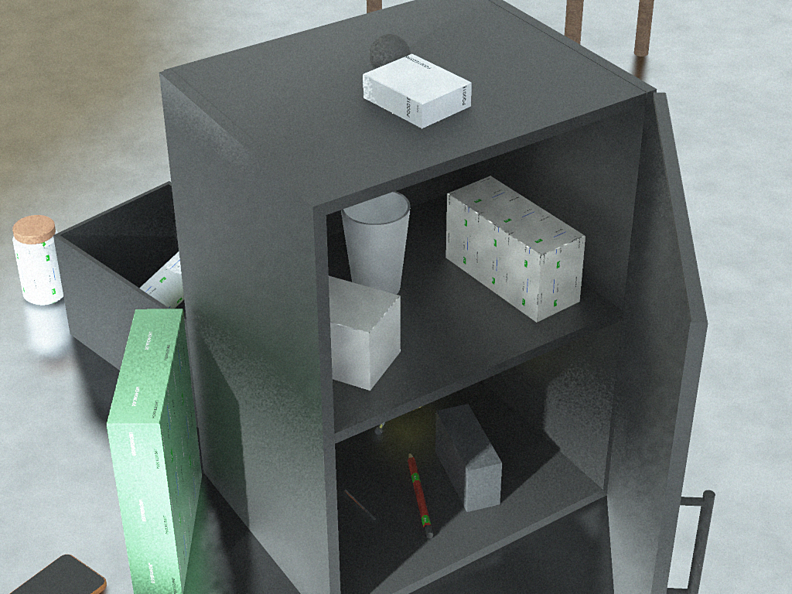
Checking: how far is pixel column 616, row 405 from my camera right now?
I'd say 1.70 m.
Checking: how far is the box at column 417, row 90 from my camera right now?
I'd say 1.40 m.
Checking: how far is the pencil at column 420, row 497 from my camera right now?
I'd say 1.75 m.
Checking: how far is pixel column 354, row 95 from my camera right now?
I'd say 1.45 m.
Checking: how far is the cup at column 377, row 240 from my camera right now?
I'd say 1.57 m.
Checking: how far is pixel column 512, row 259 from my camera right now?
I'd say 1.59 m.
